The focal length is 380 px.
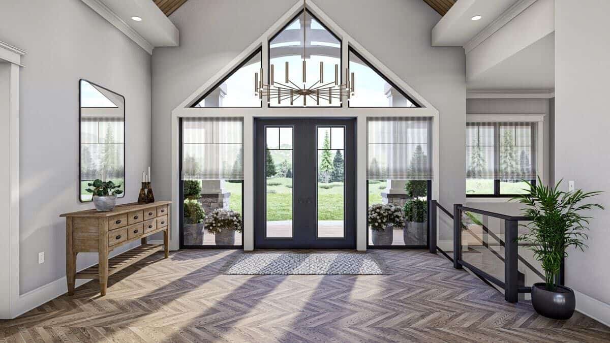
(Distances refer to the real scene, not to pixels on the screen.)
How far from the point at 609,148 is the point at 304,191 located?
4.13m

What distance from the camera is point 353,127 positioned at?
6402 mm

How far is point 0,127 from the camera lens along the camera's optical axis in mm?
3320

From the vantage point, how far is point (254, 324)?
329 centimetres

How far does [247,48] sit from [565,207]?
16.1 feet

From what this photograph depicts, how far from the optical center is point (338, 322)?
3.35m

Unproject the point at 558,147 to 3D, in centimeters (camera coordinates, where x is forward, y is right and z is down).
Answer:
(388, 263, -25)

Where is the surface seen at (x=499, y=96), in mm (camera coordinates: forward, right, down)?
(7043, 3647, -1411)

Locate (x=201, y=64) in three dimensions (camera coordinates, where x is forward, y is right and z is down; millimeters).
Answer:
(6180, -1703, -1757)

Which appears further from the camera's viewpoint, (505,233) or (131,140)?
(131,140)

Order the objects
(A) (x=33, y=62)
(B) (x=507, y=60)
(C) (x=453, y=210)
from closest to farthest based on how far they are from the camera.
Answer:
1. (A) (x=33, y=62)
2. (B) (x=507, y=60)
3. (C) (x=453, y=210)

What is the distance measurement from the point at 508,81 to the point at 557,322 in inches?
171

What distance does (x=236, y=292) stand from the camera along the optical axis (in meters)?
4.12

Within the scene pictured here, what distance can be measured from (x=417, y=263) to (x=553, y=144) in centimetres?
410

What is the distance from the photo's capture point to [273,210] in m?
6.41

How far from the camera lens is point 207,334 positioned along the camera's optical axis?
3088mm

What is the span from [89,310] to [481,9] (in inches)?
220

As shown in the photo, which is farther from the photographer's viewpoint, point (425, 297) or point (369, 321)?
point (425, 297)

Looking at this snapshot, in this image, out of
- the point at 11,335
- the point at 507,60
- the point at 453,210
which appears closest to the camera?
the point at 11,335

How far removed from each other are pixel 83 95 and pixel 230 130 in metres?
2.28

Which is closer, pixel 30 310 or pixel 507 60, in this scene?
pixel 30 310

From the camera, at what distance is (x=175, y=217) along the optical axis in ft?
20.3

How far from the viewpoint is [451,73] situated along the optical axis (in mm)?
6203
